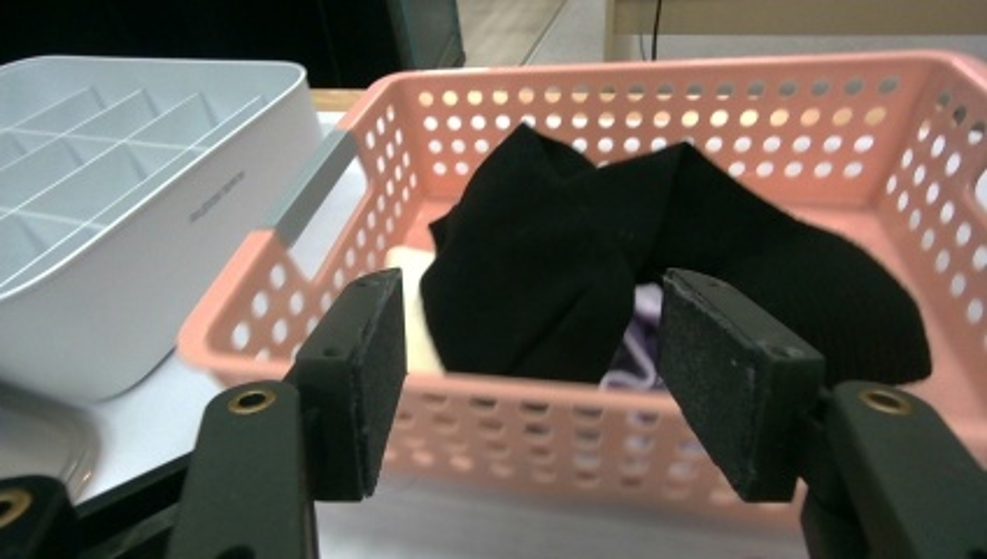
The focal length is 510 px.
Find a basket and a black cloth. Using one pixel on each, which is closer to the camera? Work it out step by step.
Basket: at (843, 133), depth ≈ 26.6 cm
Black cloth: at (564, 231), depth ≈ 20.3 cm
Comparison: 20.3 < 26.6
Closer to the camera: black cloth
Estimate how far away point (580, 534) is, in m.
0.182
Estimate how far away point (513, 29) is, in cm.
244.3
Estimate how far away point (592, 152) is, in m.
0.301
